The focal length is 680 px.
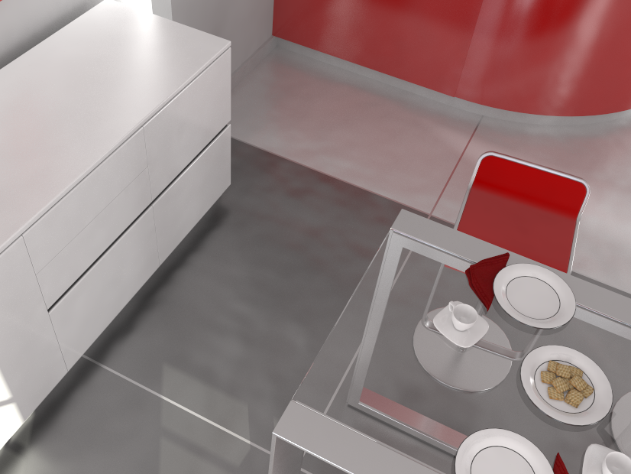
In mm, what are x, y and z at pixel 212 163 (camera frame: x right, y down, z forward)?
(-458, -325, 3007)

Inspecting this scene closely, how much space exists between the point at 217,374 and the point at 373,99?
205 cm

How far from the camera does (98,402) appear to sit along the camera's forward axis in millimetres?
2553

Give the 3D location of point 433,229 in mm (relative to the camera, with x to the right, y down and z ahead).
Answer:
(335, -21, 1934)

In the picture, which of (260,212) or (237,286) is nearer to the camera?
(237,286)

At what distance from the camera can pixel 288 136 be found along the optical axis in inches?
147

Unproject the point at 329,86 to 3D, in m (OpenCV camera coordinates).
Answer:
(0.08, -0.90, 4.08)

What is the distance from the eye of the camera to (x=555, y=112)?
12.8 feet

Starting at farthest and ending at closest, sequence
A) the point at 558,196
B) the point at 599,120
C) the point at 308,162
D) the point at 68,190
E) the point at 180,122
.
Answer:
the point at 599,120
the point at 308,162
the point at 180,122
the point at 558,196
the point at 68,190

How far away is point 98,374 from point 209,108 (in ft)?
3.77

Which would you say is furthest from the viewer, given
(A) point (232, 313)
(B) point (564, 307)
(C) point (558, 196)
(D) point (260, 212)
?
(D) point (260, 212)

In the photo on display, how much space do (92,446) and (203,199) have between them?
3.82ft

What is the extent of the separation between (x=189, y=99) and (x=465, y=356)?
4.93ft

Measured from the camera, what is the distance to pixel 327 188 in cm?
347

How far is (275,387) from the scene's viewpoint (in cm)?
267

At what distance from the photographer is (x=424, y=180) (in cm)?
358

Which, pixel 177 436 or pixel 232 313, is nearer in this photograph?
pixel 177 436

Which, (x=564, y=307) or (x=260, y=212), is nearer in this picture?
(x=564, y=307)

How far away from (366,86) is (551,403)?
9.35 feet

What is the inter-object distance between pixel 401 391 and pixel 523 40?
2.61 metres

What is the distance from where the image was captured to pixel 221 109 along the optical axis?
9.45 feet

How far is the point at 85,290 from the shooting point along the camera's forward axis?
7.91ft

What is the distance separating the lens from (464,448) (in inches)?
58.0
